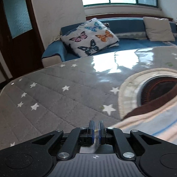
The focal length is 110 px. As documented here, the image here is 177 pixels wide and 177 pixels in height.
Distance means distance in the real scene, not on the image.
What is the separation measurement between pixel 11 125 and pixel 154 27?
213.8cm

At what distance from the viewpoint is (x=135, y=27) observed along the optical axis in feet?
5.077

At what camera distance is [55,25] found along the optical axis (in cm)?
153.6

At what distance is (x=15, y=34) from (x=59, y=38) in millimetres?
1159

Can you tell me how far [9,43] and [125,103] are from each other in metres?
2.361

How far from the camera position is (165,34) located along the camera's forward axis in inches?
57.55

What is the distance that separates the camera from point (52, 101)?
0.266m

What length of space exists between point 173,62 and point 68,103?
15.42 inches

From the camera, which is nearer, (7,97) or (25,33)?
(7,97)

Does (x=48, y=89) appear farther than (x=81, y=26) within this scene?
No

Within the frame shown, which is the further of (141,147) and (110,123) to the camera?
(110,123)

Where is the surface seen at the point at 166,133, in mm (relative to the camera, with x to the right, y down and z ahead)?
(127, 72, 139)

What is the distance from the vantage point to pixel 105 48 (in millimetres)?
1356

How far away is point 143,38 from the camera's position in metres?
1.656

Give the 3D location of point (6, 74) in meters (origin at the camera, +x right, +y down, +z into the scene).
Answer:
(-1.675, -0.314, 1.821)

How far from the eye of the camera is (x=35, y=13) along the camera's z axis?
1326 millimetres

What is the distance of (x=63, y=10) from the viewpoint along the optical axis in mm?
1414
